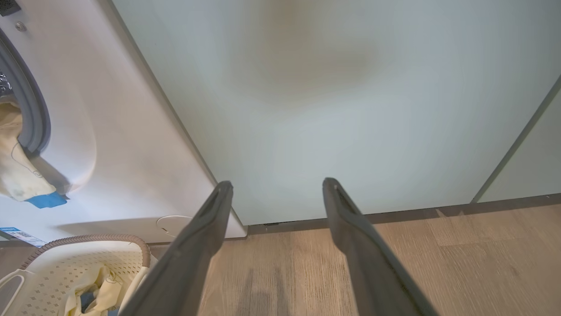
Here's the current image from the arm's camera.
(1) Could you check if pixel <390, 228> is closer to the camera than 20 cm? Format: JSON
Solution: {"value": false}
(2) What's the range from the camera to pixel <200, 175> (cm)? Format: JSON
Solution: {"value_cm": 32.2}
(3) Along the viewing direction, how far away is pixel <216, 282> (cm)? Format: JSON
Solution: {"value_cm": 44.7}
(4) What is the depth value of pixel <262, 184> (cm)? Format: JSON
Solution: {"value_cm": 34.1}
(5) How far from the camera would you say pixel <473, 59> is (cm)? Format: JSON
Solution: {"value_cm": 20.7}
